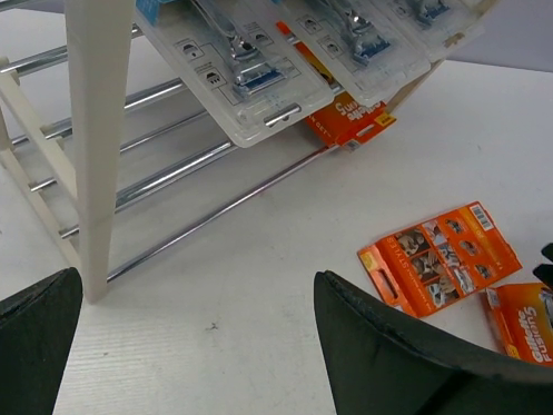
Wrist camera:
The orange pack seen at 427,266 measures 9.6 centimeters across.
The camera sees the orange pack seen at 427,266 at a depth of 50.1 centimeters.
